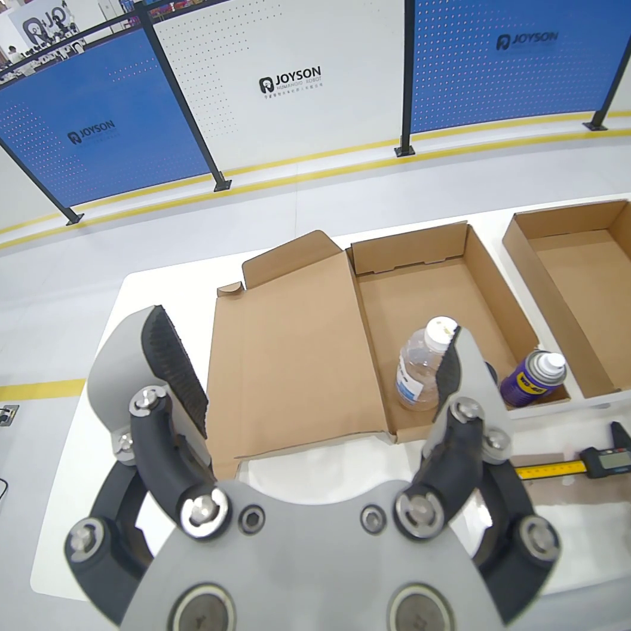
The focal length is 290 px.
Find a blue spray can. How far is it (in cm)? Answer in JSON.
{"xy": [530, 379], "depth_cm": 31.7}
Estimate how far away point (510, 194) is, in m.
1.769
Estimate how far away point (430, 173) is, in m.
2.001
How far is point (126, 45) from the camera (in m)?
1.559
